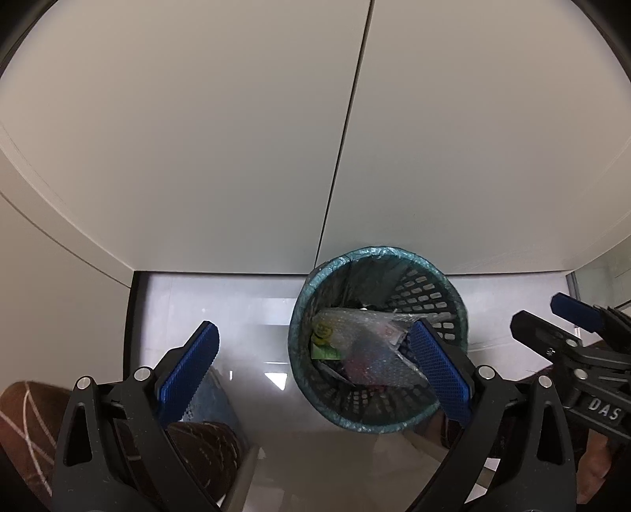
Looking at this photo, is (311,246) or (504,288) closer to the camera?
(311,246)

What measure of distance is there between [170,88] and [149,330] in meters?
0.602

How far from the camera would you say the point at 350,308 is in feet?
1.666

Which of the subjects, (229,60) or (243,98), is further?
(243,98)

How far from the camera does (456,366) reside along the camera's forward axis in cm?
7.3

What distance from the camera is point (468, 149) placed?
0.176m

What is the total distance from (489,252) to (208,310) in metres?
0.650

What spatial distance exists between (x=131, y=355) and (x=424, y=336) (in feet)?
2.300

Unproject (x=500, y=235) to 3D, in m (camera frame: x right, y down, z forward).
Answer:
(0.326, -0.041, 0.328)

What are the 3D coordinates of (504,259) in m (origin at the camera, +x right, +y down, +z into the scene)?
(0.443, 0.001, 0.434)

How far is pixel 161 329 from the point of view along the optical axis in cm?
51.9

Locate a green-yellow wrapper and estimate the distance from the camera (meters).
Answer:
(325, 338), 0.483 meters

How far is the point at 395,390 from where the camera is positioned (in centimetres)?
38.6

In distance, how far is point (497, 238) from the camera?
0.342 metres

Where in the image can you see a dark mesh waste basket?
[430,294]

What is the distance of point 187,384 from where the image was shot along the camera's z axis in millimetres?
77

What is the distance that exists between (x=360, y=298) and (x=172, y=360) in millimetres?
441

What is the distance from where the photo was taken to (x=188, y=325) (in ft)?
1.744
